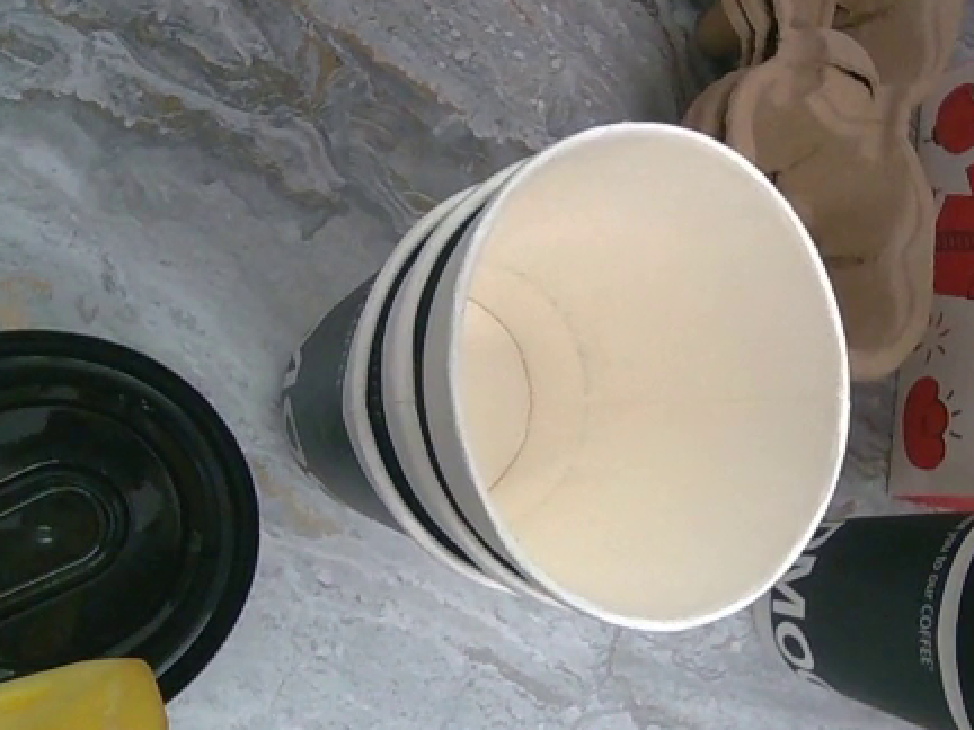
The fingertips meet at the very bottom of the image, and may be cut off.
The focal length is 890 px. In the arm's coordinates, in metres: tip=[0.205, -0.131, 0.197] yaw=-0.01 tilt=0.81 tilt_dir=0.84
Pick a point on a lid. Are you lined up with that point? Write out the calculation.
Lid: at (57, 508)
Going straight down, the gripper lands at: (257, 585)
Offset right in the image ≈ -0.043 m
Offset up in the image ≈ 0.019 m
Image right, in the arm's axes = (cos(yaw), sin(yaw)) = (cos(-0.01), sin(-0.01)) = (1.000, -0.010)
Image up, in the arm's axes = (-sin(yaw), cos(yaw)) = (0.010, 1.000)
Move = offset right · image right + offset up · image up = -0.043 · (1.000, -0.010) + 0.019 · (0.010, 1.000) = (-0.043, 0.019) m
New position = tip + move = (0.205, -0.131) + (-0.043, 0.019) = (0.162, -0.112) m
Distance to move = √((-0.043)² + 0.019²) = 0.047 m
Lined up (within 0.02 m)? 0.047 ≥ 0.02, so no
